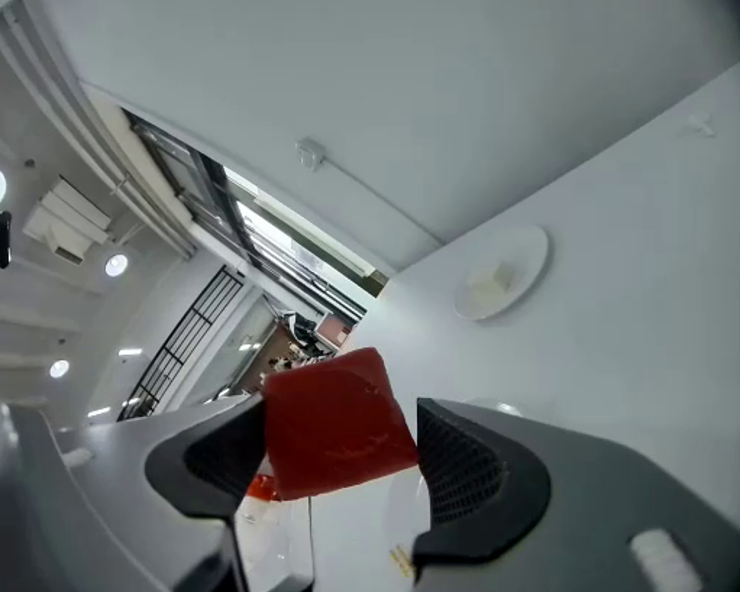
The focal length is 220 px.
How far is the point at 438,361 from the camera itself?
0.960ft

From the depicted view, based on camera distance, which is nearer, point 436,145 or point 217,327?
point 436,145

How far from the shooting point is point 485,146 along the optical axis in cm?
38.3

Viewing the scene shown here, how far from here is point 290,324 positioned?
399.6 cm

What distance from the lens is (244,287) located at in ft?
16.10

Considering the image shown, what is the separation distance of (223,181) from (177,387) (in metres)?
5.21

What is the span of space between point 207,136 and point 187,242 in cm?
528.7

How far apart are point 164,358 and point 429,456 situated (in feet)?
22.39

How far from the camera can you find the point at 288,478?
6.6cm

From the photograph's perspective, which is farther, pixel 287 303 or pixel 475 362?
pixel 287 303

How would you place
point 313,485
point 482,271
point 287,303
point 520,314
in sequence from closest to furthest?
point 313,485 < point 520,314 < point 482,271 < point 287,303

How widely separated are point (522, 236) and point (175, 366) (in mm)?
6726

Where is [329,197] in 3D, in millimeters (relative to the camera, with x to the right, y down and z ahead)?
(-150, -379, 785)

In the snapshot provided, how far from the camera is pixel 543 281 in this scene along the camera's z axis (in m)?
0.20

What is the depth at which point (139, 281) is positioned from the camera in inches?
148.77

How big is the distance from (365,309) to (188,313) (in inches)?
191.09

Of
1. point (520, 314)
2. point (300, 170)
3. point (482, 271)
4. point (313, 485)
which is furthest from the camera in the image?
point (300, 170)

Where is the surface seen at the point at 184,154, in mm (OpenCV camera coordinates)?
(-1972, -1569, 1624)

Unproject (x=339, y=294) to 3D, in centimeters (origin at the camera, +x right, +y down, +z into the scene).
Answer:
(-38.7, -1.9, 277.4)

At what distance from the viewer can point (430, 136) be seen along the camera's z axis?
16.73 inches

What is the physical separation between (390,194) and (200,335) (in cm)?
593.9

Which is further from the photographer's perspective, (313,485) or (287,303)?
(287,303)

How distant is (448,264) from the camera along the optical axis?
0.50 m
